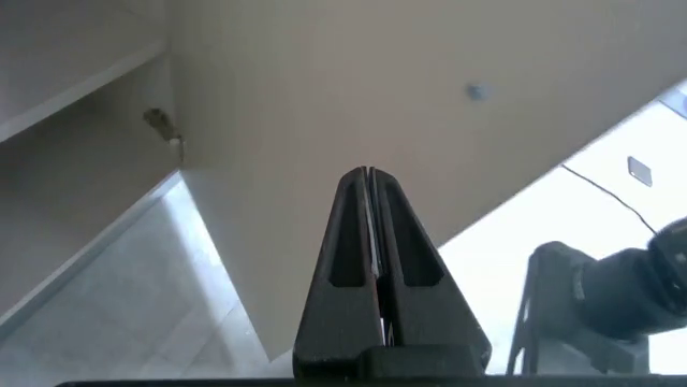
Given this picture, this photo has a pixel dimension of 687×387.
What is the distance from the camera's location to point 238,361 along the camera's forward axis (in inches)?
25.85

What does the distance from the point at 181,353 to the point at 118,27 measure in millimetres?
534

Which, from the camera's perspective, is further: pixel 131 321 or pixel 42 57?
pixel 131 321

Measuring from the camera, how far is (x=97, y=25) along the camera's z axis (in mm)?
409

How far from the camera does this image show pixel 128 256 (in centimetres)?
67.8

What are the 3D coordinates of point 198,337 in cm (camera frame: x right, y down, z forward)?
(-27.2, 26.2, 65.5)

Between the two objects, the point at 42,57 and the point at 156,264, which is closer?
the point at 42,57

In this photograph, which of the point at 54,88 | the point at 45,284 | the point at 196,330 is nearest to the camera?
the point at 54,88

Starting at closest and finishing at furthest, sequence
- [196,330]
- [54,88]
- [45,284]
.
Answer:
[54,88] < [45,284] < [196,330]

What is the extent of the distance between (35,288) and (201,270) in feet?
0.880

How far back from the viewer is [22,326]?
0.573m

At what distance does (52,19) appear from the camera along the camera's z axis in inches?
15.45

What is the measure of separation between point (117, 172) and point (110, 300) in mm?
235

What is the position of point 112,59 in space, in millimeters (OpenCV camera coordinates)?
(-263, -157, 396)

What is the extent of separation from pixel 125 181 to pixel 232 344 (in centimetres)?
35.7

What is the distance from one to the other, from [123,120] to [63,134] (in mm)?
96

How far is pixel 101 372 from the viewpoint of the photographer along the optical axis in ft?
1.902

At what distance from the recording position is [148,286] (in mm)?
666

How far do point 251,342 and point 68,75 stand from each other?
0.530m

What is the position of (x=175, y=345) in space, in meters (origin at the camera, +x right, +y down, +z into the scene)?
(-0.305, 0.270, 0.635)

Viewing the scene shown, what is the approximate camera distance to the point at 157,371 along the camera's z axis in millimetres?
607

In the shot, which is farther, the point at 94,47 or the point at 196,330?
the point at 196,330

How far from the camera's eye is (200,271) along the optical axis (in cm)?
71.5
